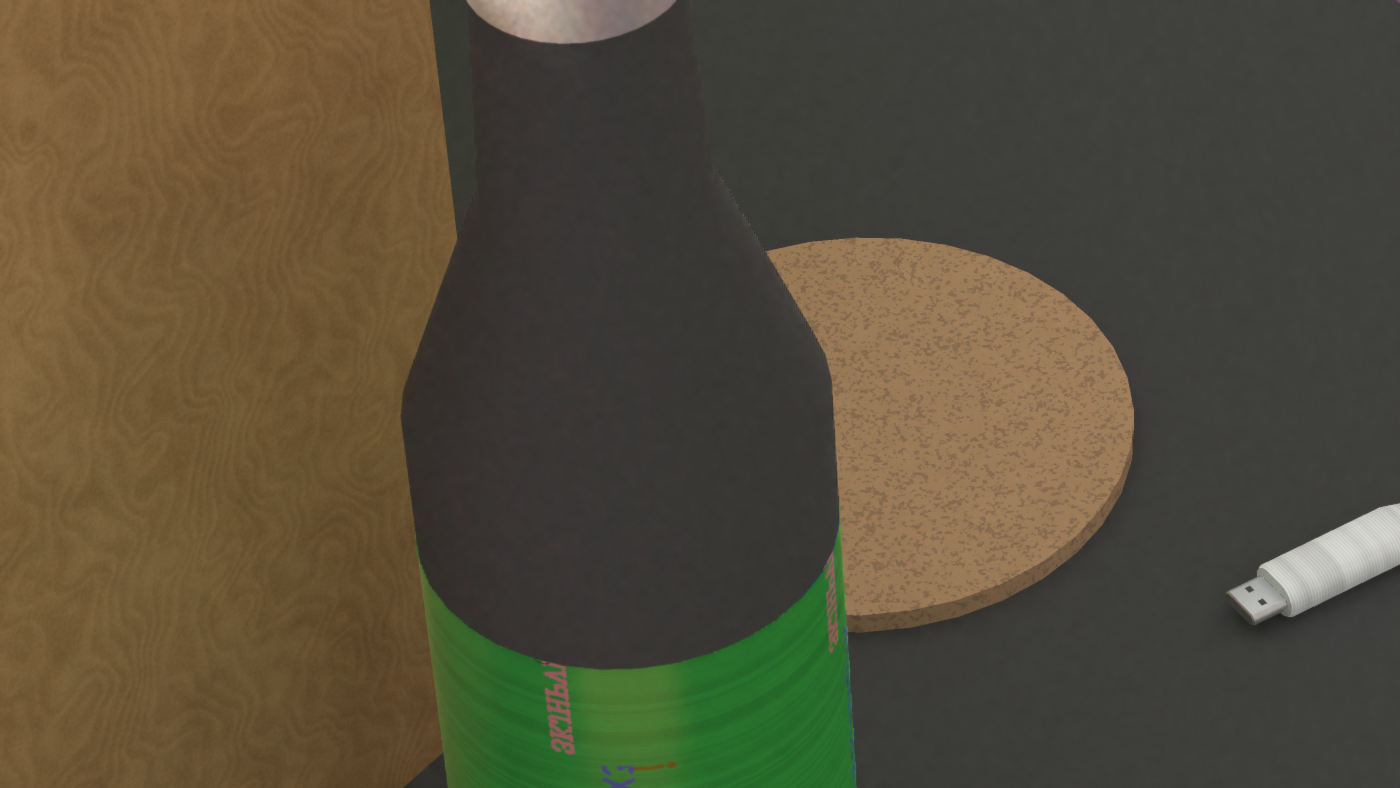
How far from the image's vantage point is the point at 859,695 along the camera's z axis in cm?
94.1

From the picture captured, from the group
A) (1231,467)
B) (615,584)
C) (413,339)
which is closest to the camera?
(615,584)

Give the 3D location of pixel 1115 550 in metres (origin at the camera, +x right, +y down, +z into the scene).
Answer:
(0.070, 0.026, 0.962)

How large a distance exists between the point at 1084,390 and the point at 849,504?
4.8cm

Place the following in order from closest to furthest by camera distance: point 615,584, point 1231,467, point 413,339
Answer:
point 615,584, point 413,339, point 1231,467

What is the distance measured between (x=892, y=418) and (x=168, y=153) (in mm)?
207

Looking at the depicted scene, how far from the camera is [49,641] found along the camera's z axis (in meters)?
0.837

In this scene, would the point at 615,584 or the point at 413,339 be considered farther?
the point at 413,339

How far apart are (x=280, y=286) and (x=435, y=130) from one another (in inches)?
1.41

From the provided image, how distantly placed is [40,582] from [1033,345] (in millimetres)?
228

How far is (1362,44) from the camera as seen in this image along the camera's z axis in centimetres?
105.6

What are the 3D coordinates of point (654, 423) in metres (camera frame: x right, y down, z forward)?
(-0.006, 0.004, 0.765)

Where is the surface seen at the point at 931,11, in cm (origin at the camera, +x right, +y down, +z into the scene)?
(4.3, -7.1, 107.0)

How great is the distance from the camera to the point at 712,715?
0.797 m

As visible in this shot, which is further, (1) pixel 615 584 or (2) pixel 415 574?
(2) pixel 415 574

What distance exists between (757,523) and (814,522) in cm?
1.5

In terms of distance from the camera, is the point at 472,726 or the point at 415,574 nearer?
the point at 472,726

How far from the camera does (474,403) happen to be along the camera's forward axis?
0.772m

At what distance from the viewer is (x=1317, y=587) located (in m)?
0.945

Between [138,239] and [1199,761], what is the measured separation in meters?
0.212

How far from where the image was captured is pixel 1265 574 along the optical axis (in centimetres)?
94.8

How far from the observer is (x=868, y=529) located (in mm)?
964

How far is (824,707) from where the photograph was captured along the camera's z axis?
0.815 metres
